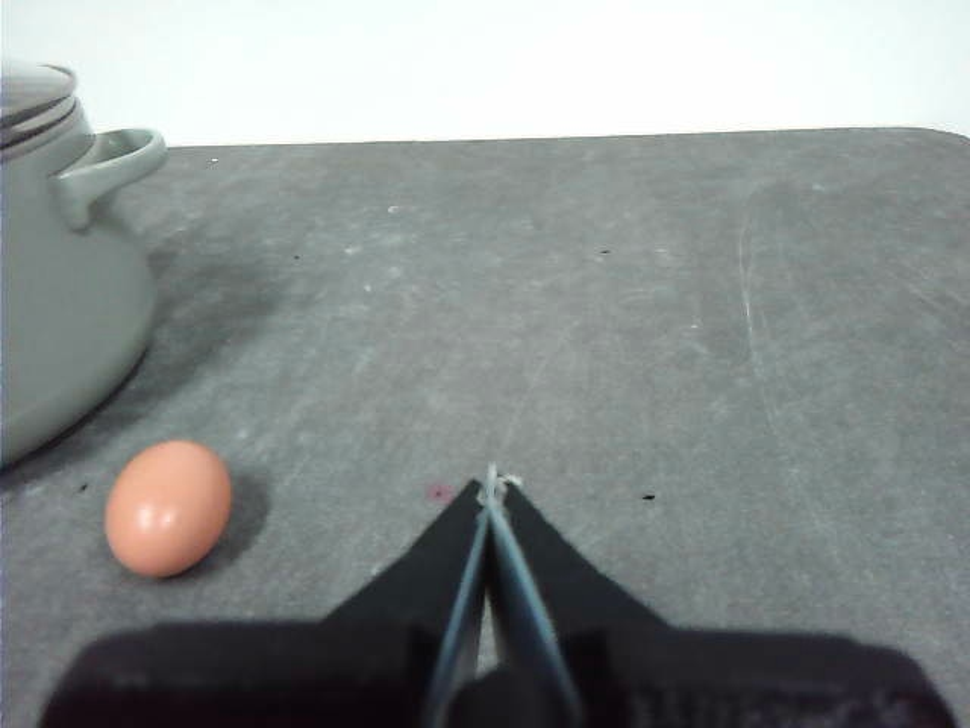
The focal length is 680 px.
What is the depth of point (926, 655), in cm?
22.5
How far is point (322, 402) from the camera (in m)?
0.351
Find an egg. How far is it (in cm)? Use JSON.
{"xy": [167, 507], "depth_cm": 24.7}
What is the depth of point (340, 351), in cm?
39.2
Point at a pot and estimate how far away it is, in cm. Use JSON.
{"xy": [61, 288], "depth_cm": 29.8}
